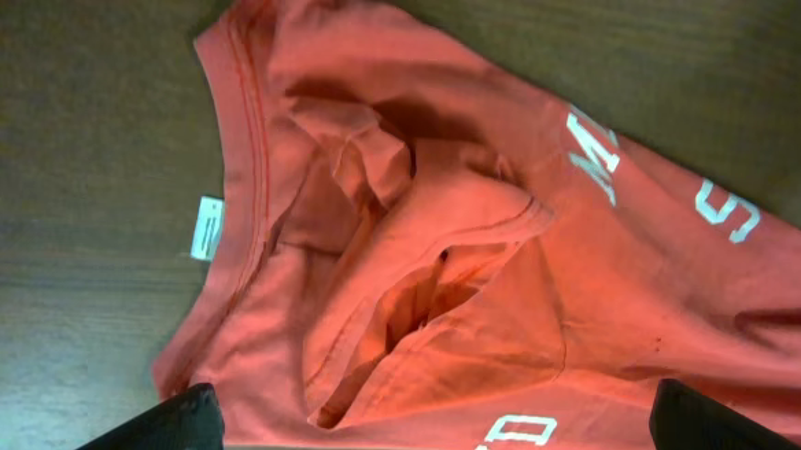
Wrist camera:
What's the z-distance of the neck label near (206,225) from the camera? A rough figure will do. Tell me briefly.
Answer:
0.24m, roughly.
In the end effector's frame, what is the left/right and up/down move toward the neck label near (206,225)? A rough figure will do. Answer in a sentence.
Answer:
It's 0.12m to the left and 0.02m down in the gripper's frame.
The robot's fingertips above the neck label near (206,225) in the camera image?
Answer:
No.
